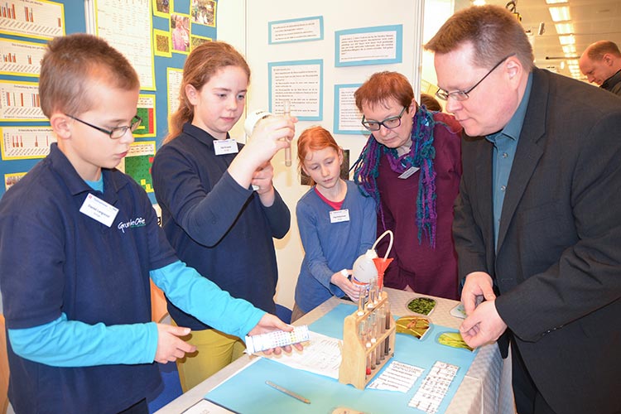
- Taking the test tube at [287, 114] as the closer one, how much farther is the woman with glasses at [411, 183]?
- about 1.5 feet
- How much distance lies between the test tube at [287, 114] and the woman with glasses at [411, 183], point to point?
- about 2.0 feet
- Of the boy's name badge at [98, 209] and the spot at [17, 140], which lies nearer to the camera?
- the boy's name badge at [98, 209]
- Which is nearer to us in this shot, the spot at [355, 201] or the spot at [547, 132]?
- the spot at [547, 132]
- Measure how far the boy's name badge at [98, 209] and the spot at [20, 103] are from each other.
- about 2.4 feet
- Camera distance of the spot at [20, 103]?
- about 5.3 feet
